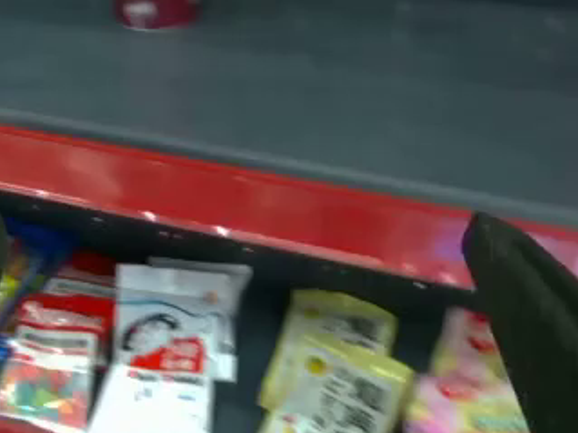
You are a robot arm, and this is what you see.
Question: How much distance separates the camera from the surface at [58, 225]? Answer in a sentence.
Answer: I'd say 0.824 m.

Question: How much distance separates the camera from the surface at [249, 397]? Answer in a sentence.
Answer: I'd say 0.685 m.

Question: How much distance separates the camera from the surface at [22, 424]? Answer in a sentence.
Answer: I'd say 0.618 m.

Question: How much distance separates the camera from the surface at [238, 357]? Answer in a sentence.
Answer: I'd say 0.724 m.

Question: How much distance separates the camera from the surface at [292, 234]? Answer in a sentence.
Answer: I'd say 0.322 m.

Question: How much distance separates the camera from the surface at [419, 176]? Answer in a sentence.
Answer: I'd say 0.332 m.

